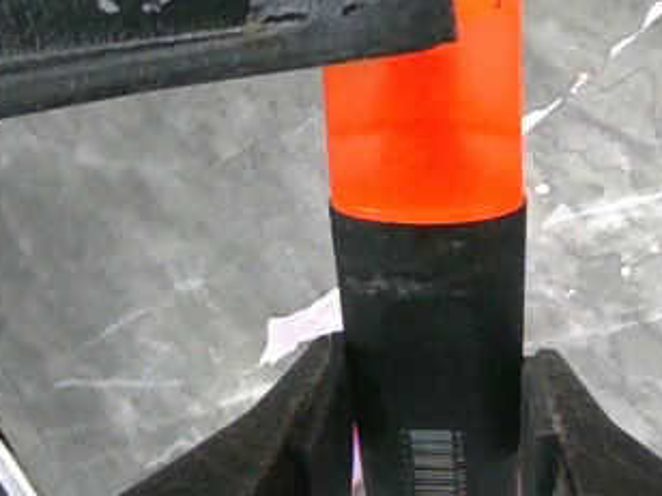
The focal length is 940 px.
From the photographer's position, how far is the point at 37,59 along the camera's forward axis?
0.093 m

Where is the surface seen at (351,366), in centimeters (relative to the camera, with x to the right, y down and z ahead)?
(0.3, 1.7, 13.9)

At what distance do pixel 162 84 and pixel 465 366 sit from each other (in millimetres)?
63

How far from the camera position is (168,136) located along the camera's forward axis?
283 millimetres

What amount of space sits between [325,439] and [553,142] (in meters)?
0.138

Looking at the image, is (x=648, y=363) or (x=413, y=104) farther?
(x=648, y=363)

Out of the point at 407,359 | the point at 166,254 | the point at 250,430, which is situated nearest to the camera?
the point at 250,430

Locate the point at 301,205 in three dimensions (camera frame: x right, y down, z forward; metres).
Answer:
(-0.007, -0.012, 0.263)

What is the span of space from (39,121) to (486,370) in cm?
21.5

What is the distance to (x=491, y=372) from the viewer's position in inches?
5.26

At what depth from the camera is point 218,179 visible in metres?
0.276

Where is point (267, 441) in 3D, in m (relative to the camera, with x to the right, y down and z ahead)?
(-0.007, 0.021, 0.104)

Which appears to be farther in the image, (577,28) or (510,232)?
(577,28)

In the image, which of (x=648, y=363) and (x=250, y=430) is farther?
(x=648, y=363)

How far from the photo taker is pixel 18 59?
0.093 metres

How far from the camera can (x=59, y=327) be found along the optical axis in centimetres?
31.5

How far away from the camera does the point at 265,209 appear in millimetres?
270

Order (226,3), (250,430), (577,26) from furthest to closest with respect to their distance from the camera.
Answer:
1. (577,26)
2. (250,430)
3. (226,3)

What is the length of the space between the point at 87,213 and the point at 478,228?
201 mm

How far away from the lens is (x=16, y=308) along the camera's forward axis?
323 millimetres

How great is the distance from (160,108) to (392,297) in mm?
171

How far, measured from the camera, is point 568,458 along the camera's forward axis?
92 mm

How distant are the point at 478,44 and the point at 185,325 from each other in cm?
19.0
